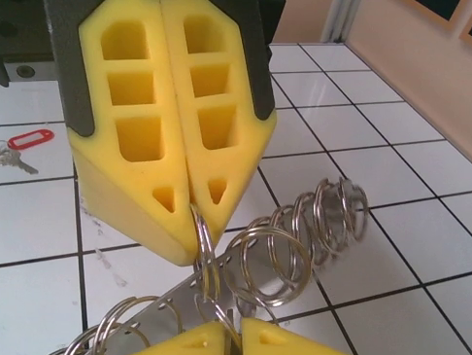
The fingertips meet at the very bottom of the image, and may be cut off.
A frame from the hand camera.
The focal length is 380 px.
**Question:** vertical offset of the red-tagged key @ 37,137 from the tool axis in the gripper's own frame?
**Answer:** 5.7 cm down

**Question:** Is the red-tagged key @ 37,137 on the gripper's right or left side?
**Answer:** Left

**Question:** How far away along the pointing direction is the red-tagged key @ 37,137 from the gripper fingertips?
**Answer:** Around 35.1 cm

